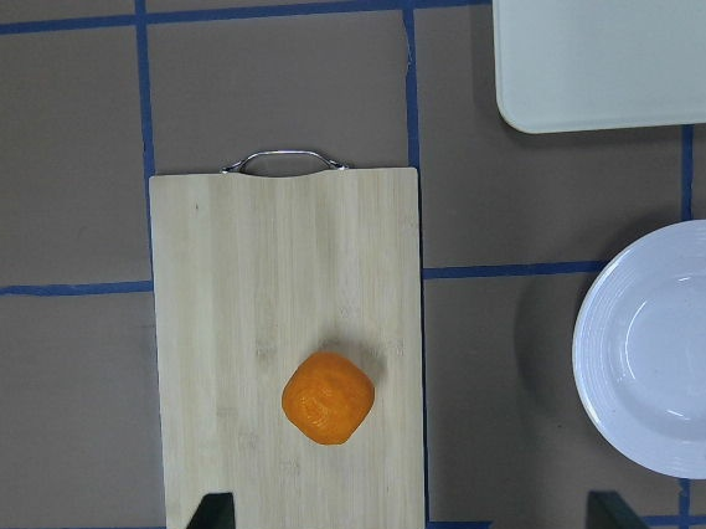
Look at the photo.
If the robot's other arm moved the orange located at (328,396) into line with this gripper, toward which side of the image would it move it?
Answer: Right
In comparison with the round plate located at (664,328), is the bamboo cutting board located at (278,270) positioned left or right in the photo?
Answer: Left
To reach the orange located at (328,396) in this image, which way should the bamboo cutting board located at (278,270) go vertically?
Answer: Down
